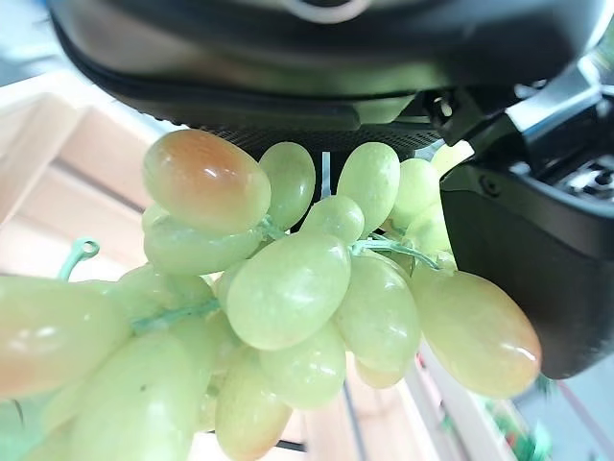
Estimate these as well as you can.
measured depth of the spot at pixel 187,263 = 74 mm
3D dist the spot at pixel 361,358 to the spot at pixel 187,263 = 51 mm
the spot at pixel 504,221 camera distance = 61 mm
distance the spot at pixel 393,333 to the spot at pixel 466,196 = 36 mm
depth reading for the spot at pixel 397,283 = 76 mm
